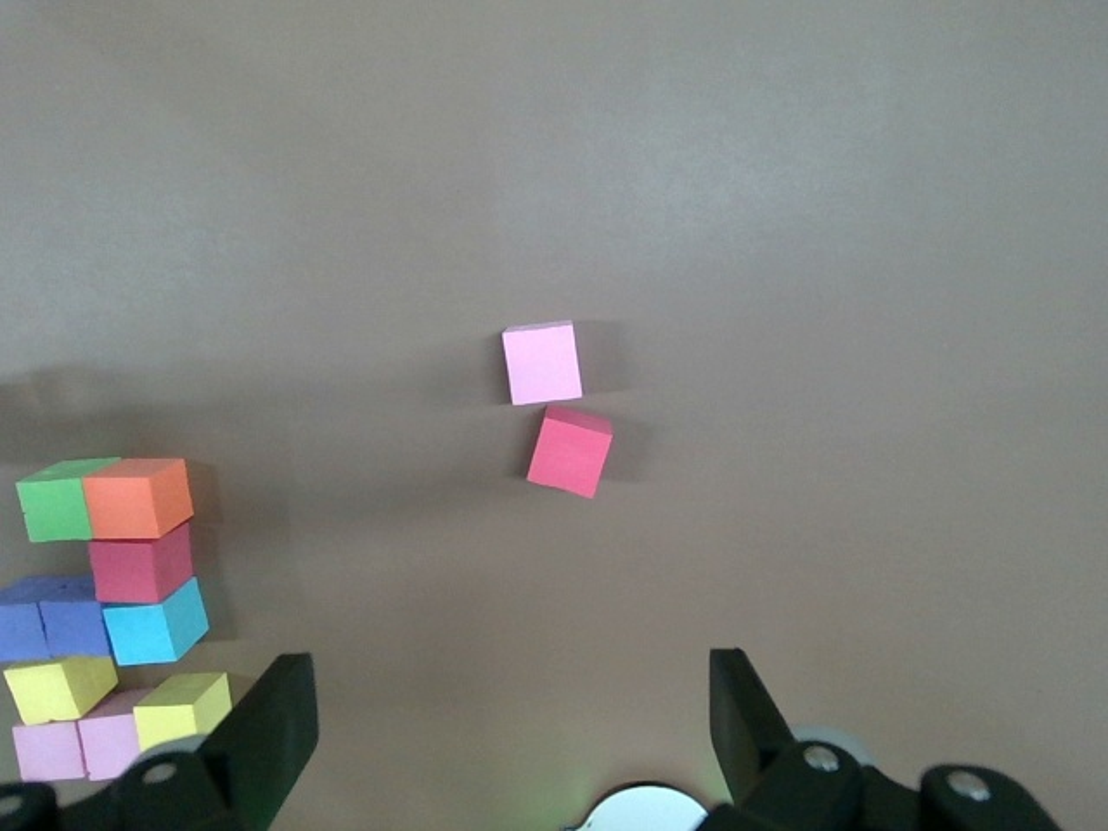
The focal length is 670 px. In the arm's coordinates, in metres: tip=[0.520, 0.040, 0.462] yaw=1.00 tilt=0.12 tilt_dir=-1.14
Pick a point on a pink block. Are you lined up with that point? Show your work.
Pink block: at (575, 440)
Going straight down, the gripper lands at: (571, 385)
Error right in the image ≈ 0.003 m
Error up in the image ≈ -0.049 m
Image right, in the arm's axes = (cos(yaw), sin(yaw)) = (cos(1.00), sin(1.00)) = (0.540, 0.841)
Image up, in the arm's axes = (-sin(yaw), cos(yaw)) = (-0.841, 0.540)
Move = error right × image right + error up × image up = 0.003 × (0.540, 0.841) + (-0.049) × (-0.841, 0.540) = (0.043, -0.024) m
Target = tip + move = (0.520, 0.040) + (0.043, -0.024) = (0.563, 0.016) m
Distance to move = √(0.043² + (-0.024)²) = 0.049 m
Lined up (within 0.02 m)? 0.049 ≥ 0.02, so no
